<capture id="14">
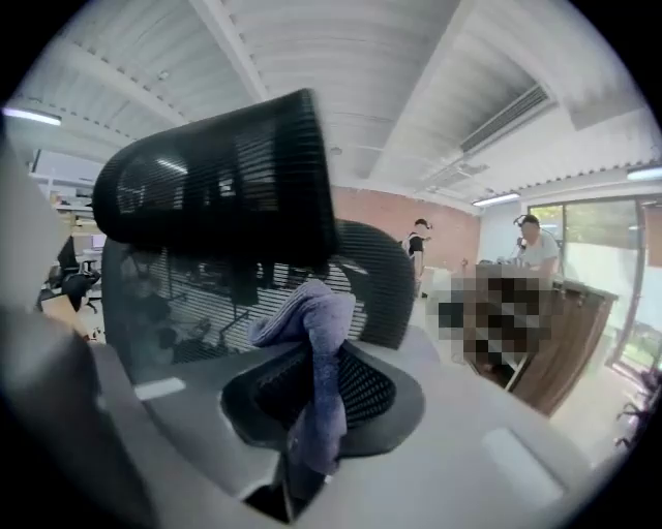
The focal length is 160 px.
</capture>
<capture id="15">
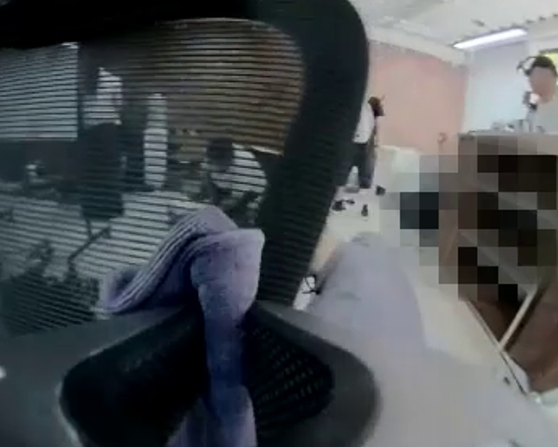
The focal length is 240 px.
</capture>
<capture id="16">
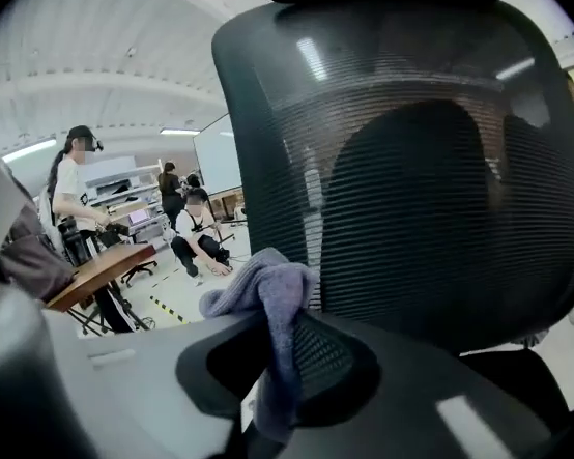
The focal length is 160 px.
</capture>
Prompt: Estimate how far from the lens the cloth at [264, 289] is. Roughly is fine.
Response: It's roughly 4 in from the lens.

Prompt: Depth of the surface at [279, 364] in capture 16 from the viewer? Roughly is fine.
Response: Approximately 3 in.

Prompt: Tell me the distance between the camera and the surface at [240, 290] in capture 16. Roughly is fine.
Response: Estimated at 4 in.

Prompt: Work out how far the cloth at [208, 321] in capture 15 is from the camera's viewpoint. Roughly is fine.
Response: Approximately 4 in.

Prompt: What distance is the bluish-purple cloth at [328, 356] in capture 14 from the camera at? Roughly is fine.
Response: I'd say 4 in.

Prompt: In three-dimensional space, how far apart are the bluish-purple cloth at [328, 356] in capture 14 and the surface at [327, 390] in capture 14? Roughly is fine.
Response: Estimated: 1 in.

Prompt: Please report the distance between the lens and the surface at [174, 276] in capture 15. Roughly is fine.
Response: 4 in, roughly.

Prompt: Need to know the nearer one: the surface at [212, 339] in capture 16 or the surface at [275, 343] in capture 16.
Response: The surface at [212, 339] in capture 16 is closest.

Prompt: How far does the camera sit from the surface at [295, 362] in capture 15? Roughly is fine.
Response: Estimated at 3 in.

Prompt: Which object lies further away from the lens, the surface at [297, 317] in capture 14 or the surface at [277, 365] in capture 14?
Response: The surface at [297, 317] in capture 14 is the farther one.

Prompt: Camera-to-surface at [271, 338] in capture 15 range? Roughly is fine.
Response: It's roughly 3 in from the lens.

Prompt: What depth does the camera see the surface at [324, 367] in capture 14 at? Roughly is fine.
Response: It's roughly 3 in from the lens.

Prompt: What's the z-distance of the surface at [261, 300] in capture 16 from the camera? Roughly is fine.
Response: I'd say 4 in.

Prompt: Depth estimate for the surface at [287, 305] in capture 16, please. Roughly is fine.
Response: I'd estimate 4 in.

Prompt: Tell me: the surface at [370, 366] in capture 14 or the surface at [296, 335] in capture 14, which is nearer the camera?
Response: The surface at [370, 366] in capture 14, it seems.

